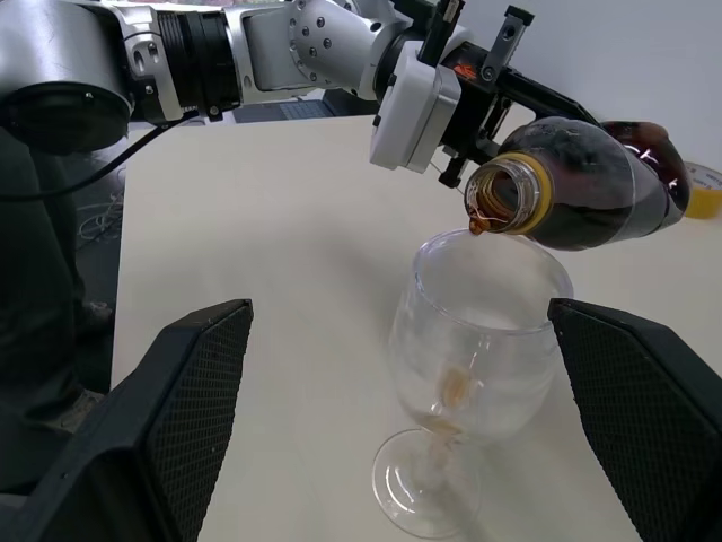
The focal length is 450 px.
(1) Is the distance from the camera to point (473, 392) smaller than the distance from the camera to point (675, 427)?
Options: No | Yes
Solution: No
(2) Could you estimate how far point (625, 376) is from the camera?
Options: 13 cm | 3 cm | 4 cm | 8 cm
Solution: 8 cm
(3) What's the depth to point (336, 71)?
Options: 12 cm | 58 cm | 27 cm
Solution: 27 cm
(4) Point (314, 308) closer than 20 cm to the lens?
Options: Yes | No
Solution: No
